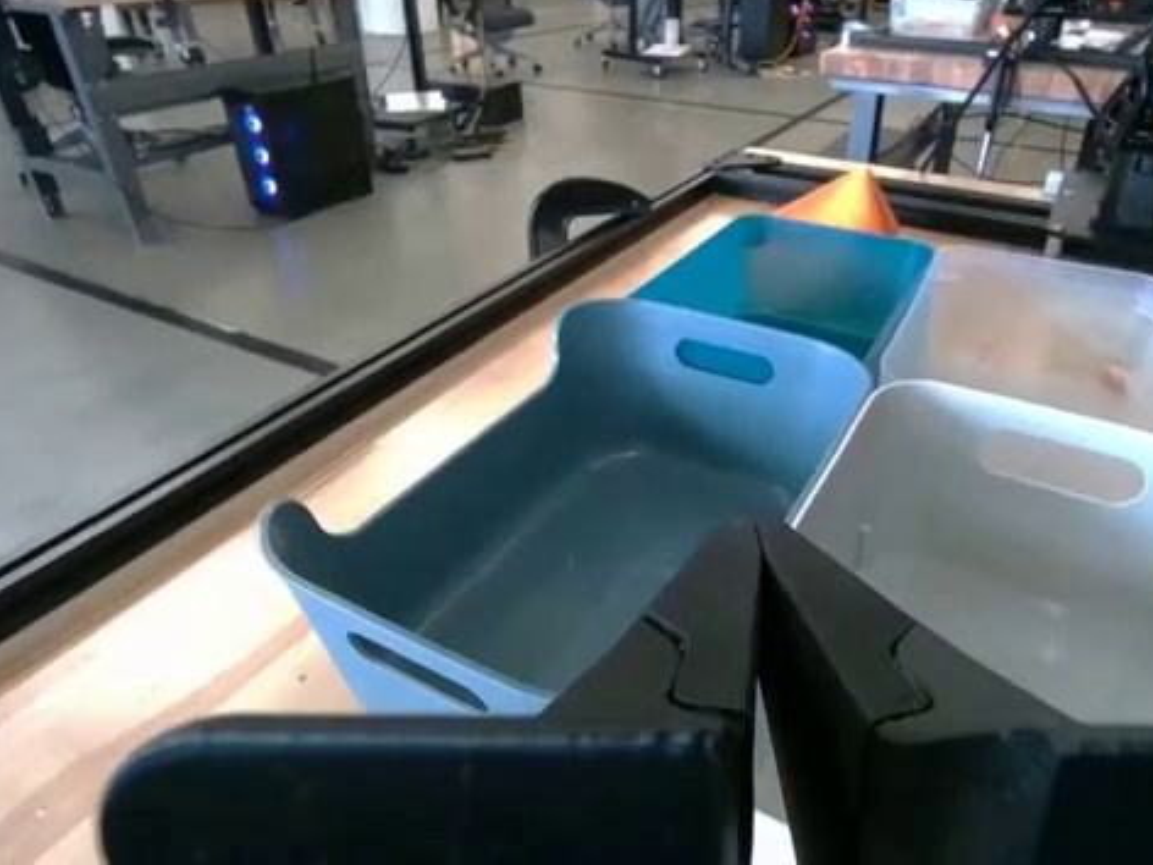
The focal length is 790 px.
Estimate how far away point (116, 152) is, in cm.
285.3
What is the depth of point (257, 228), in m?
3.113
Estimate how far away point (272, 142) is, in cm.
303.9
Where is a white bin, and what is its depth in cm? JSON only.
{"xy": [1051, 331], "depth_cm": 48.0}
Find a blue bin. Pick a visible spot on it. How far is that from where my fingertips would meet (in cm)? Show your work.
Where the fingertips would meet: at (757, 570), depth ≈ 11.0 cm
Blue bin: at (470, 597), depth ≈ 30.9 cm
Forward = object depth - fingertip depth = 30.9 - 11.0 = 19.9 cm
Right of the fingertips ≈ -9.4 cm
Down from the fingertips ≈ 4.6 cm
Straight-line distance = √(forward² + right² + down²) = √(19.9² + (-9.4)² + 4.6²) = 22.5 cm
